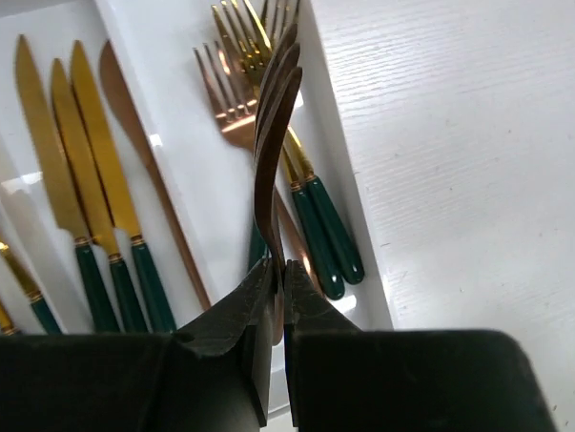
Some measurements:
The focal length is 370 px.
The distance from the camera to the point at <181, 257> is 23.7cm.
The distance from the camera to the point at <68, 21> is 20.4cm.
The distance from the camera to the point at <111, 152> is 21.6cm.
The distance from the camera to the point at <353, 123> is 25.2cm.
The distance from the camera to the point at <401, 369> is 3.1cm.
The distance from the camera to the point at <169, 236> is 23.4cm.
